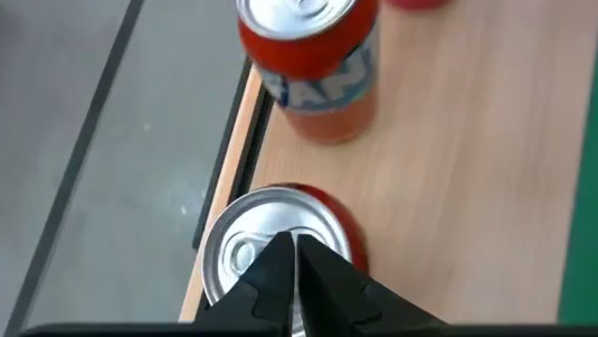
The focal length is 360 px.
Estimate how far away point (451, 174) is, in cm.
22.9
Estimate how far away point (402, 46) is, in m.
0.256
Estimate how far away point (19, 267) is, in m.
1.420
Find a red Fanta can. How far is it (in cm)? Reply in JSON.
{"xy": [306, 18], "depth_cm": 14.6}
